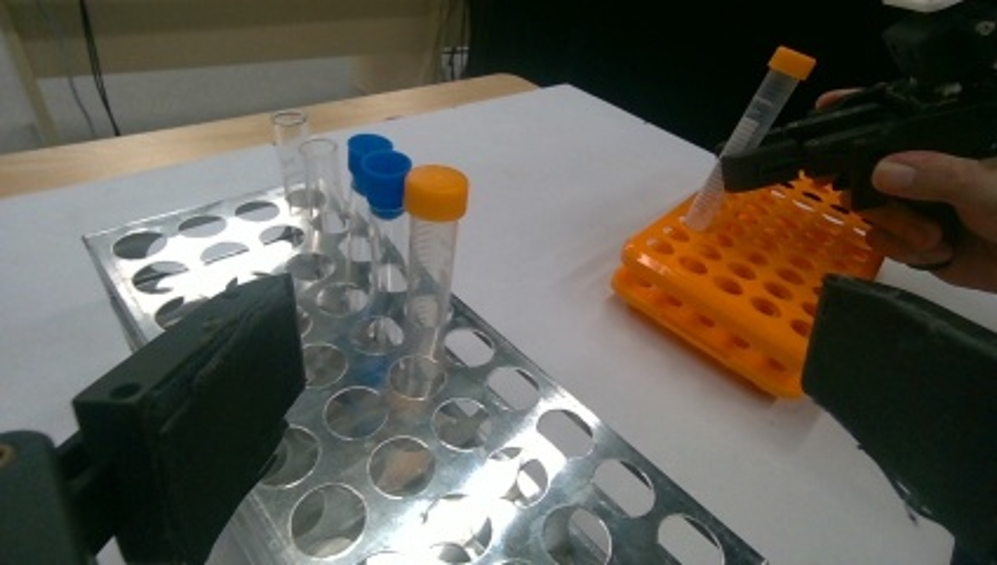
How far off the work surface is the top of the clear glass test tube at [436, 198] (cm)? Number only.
12.9

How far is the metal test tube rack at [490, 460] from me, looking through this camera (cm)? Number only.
15.2

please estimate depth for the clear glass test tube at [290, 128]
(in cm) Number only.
21.7

